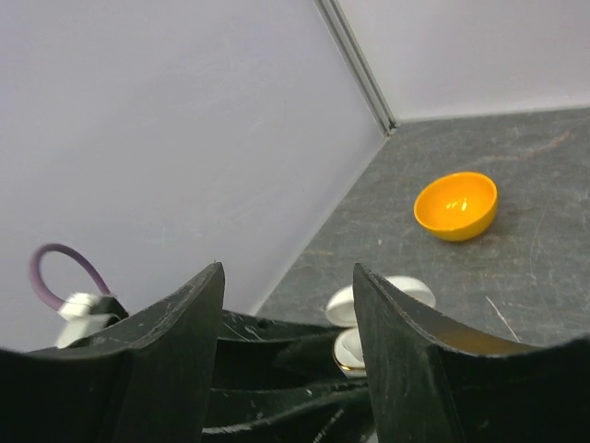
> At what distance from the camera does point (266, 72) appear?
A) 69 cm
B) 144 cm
A) 69 cm
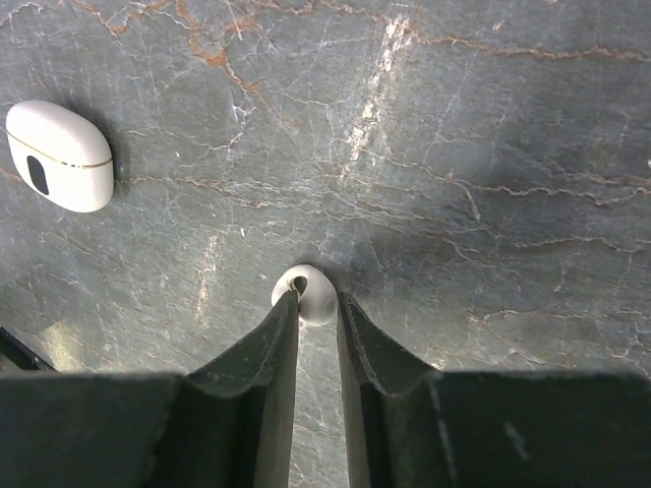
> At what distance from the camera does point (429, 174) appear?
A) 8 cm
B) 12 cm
B) 12 cm
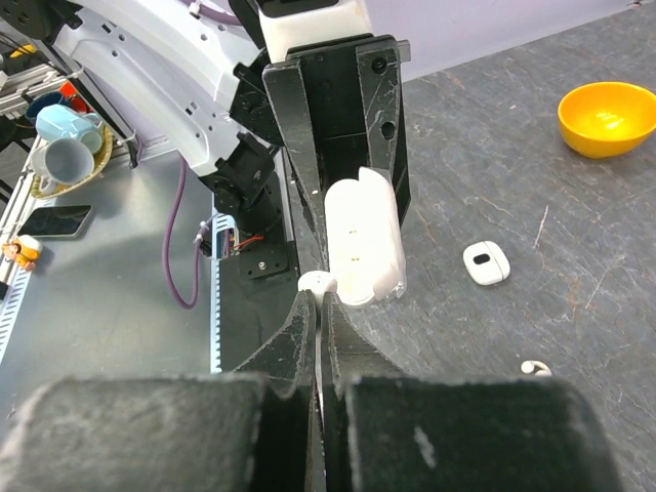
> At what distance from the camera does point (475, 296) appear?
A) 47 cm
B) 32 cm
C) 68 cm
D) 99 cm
A) 47 cm
